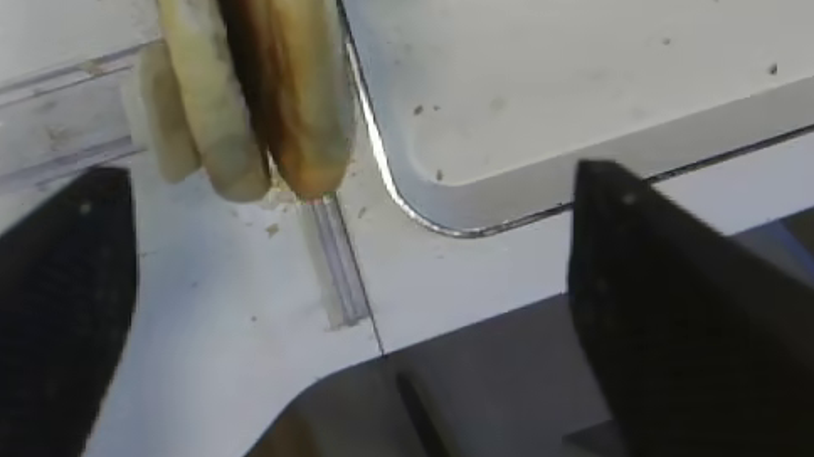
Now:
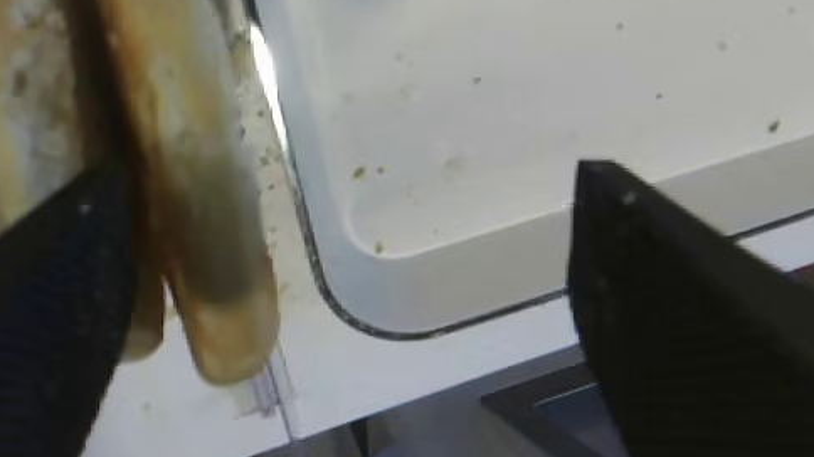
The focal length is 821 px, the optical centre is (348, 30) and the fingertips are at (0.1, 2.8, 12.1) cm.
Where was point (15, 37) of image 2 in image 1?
out of view
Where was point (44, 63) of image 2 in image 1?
out of view
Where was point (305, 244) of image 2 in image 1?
[379, 164]
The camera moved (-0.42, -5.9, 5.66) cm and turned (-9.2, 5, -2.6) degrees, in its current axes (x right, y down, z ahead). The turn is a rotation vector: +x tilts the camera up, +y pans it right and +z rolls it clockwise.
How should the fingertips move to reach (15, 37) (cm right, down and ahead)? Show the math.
Same point in image 1: out of view, so can't triangulate
Depth by eye ≈ 13.4 cm
Right of the camera = (x - centre x) × depth / focal length = (15 - 348) × 13.4 / 821 = -5.4 cm
Down from the camera = (y - centre y) × depth / focal length = (37 - 30) × 13.4 / 821 = 0.1 cm
From the fingertips = (right, down, depth) - fingertips = (-5.4, 0.1, 13.4) - (0.1, 2.8, 12.1) = (-5.5, -2.7, 1.3) cm
Is that point where the fingertips would close? no
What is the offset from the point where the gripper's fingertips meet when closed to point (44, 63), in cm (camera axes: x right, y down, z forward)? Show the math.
Same point in image 1: out of view, so can't triangulate
Depth by eye ≈ 13.4 cm
Right of the camera = (x - centre x) × depth / focal length = (44 - 348) × 13.4 / 821 = -5.0 cm
Down from the camera = (y - centre y) × depth / focal length = (63 - 30) × 13.4 / 821 = 0.5 cm
From the fingertips = (right, down, depth) - fingertips = (-5.0, 0.5, 13.4) - (0.1, 2.8, 12.1) = (-5.1, -2.3, 1.3) cm
Is that point where the fingertips would close? no
